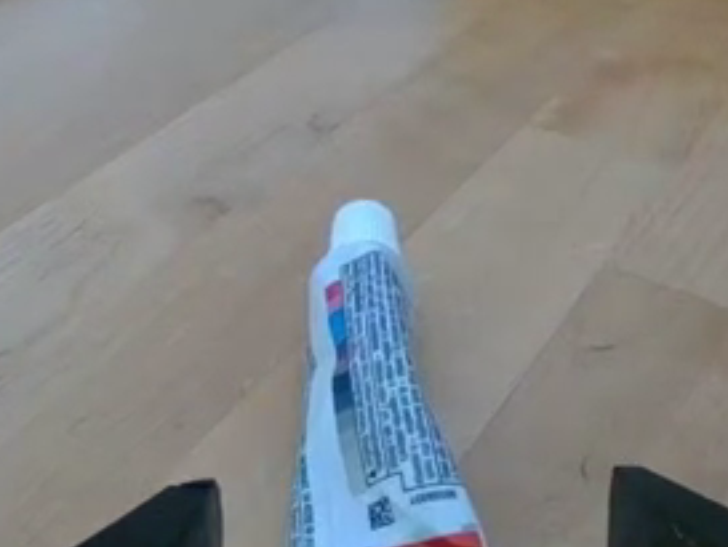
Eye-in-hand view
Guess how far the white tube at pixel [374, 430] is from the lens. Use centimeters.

14.8 cm

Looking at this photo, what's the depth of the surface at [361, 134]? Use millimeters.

265 mm

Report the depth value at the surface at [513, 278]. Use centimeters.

21.2 cm

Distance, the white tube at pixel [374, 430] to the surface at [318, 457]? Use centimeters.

1.2 cm

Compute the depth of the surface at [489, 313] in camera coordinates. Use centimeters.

20.2 cm

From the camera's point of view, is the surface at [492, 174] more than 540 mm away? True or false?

False

